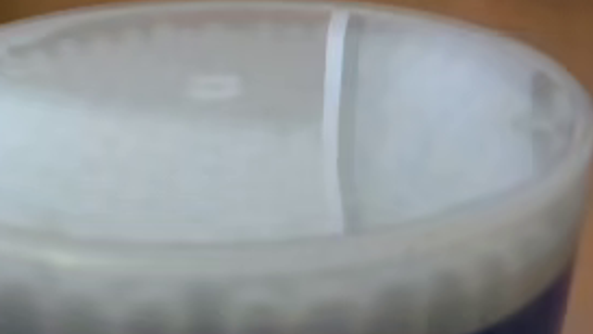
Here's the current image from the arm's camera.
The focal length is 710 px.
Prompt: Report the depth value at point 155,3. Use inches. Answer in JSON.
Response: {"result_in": 13.5}

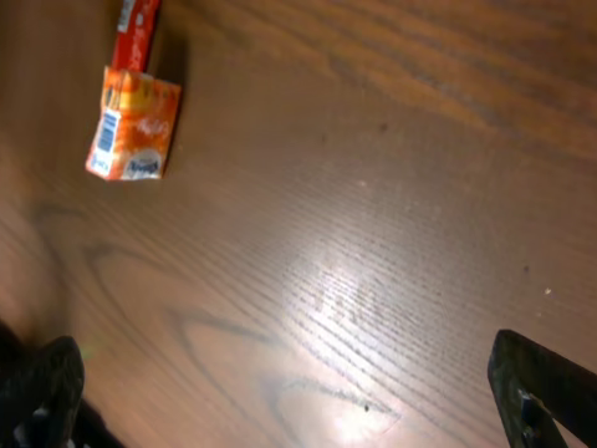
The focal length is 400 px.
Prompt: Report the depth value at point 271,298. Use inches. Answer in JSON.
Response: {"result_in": 11.3}

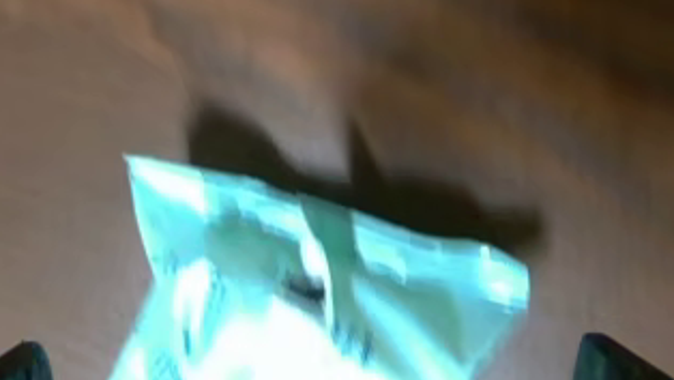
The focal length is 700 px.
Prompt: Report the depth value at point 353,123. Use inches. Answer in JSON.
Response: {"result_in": 6.0}

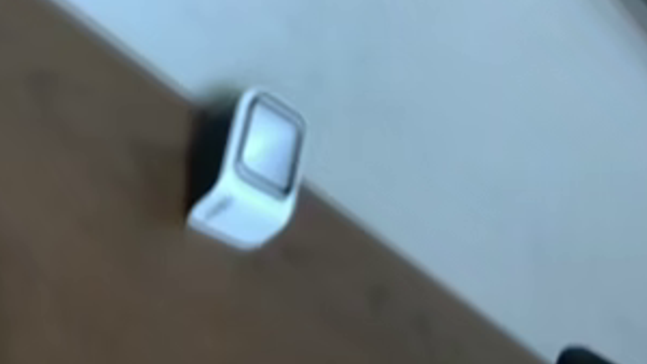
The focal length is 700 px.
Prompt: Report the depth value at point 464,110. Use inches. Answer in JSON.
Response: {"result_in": 29.1}

